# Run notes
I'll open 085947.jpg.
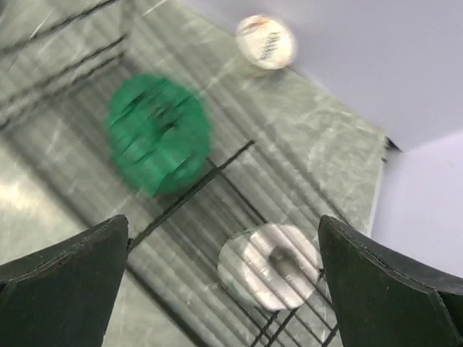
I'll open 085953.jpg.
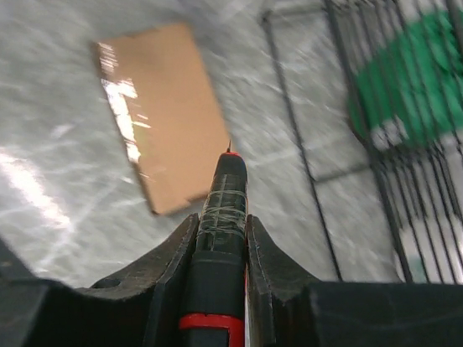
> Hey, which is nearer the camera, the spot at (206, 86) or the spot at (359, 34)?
spot at (206, 86)
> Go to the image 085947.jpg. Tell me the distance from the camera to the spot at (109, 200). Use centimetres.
43.3
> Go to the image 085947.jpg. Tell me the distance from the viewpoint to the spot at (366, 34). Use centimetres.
48.0
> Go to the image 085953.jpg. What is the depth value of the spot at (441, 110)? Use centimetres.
29.8
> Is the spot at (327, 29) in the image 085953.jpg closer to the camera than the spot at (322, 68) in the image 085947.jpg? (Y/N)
Y.
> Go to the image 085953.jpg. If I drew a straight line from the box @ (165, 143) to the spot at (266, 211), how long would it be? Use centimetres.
14.8
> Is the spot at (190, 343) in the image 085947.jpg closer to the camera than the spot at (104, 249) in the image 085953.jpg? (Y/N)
N.
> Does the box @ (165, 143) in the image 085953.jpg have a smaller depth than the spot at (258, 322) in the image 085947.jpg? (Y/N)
Y.
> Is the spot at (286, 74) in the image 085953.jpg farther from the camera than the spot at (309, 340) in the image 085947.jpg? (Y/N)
N.
